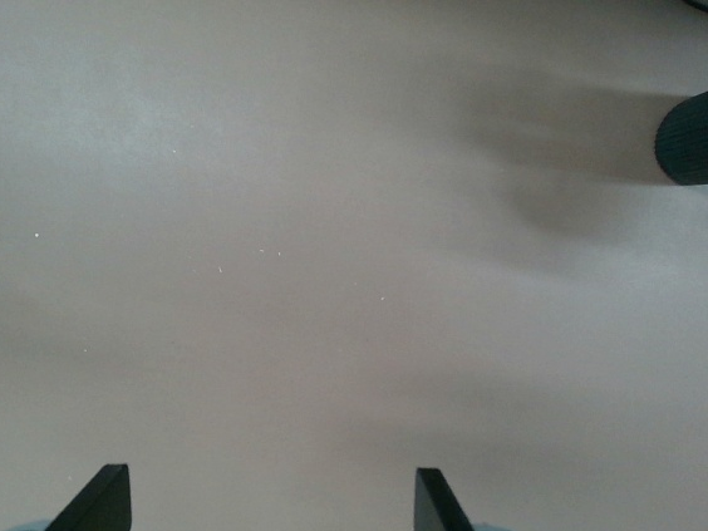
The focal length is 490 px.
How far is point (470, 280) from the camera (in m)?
0.56
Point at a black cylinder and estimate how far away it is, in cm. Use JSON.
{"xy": [681, 141], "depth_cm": 48.9}
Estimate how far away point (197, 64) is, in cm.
53.4
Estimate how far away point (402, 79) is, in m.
0.53
